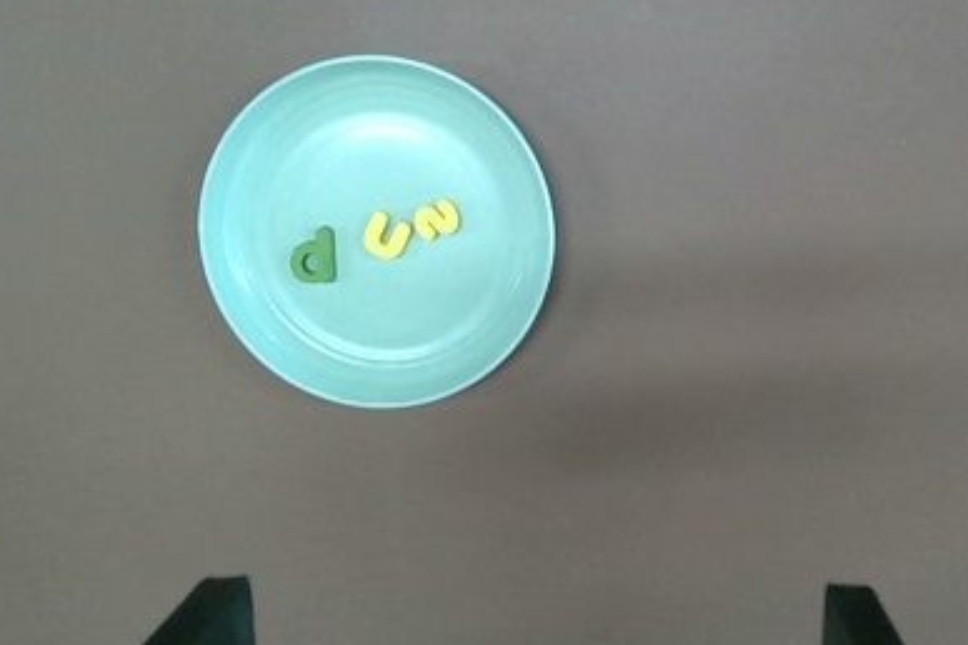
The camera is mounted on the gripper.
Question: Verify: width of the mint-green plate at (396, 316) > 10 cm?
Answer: yes

